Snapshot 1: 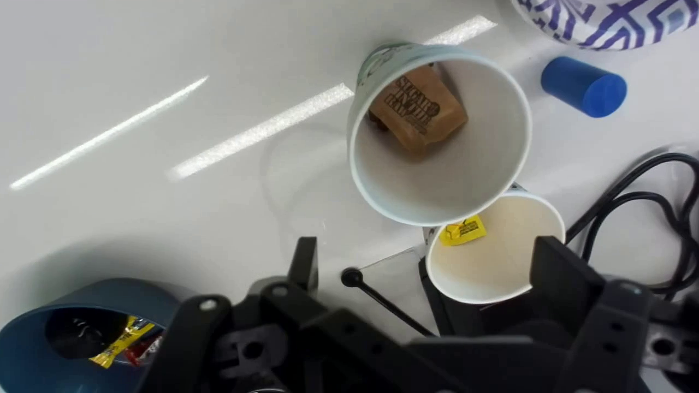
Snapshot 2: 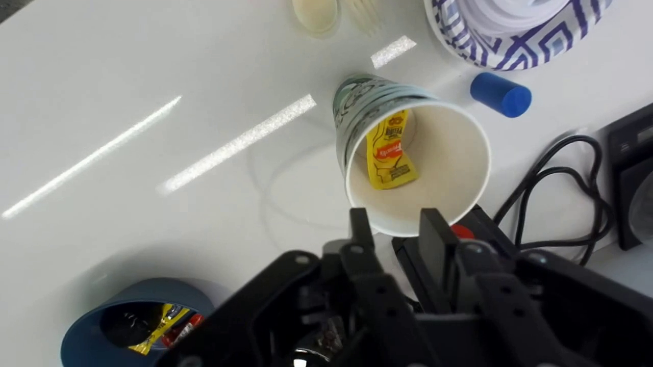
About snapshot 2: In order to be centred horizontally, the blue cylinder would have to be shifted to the right.
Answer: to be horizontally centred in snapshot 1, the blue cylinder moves left.
